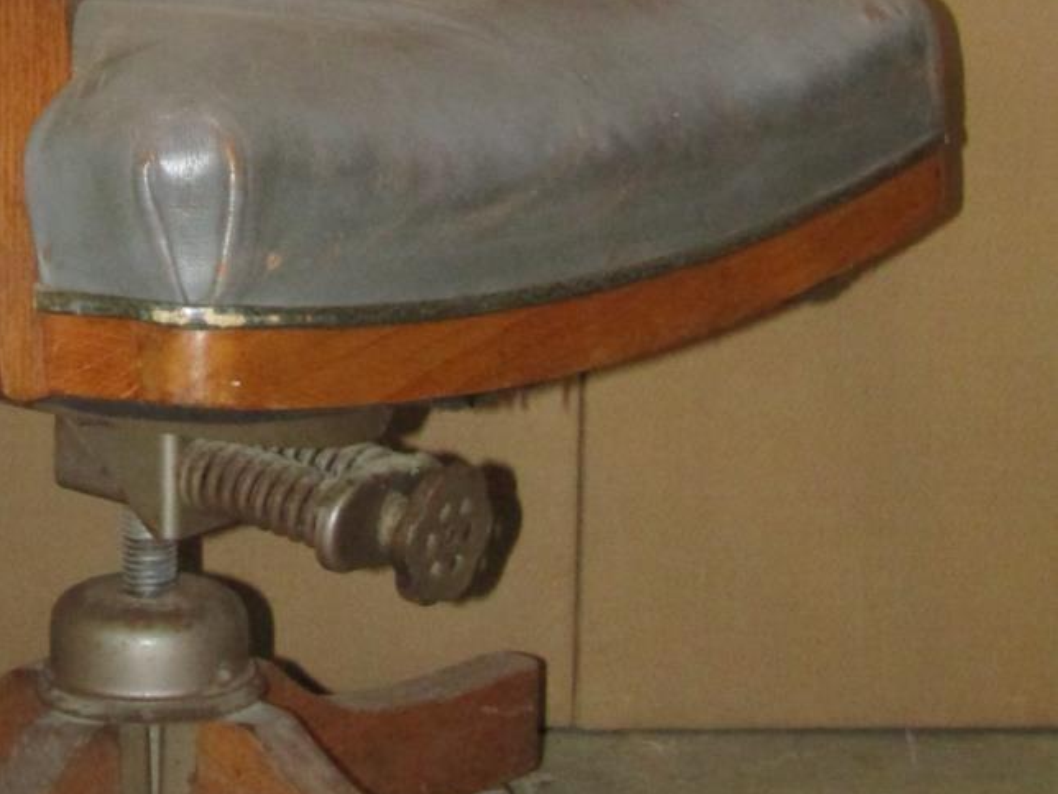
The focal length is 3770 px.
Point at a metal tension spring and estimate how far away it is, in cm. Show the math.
Pixel: (354, 508)
Endpoints: (179, 464), (490, 540)
Apparent size = √((490 − 179)² + (540 − 464)²) = 320 px
Actual size ≈ 12.9 cm
Distance from the camera = focal length × actual size ÷ apparent size = 3770 × 12.9 ÷ 320 = 152.0 cm
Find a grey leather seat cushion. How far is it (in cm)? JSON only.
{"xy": [299, 124], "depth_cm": 134.1}
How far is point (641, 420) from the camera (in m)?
2.076
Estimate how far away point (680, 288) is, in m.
1.466
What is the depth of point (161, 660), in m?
1.709
